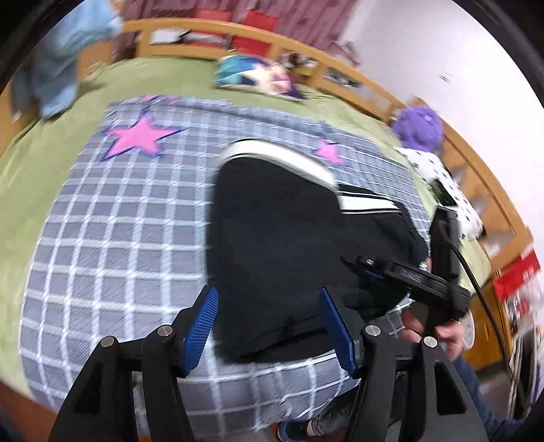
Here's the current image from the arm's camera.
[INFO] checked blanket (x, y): (112,238)
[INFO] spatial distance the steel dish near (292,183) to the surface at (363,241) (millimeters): Not visible.
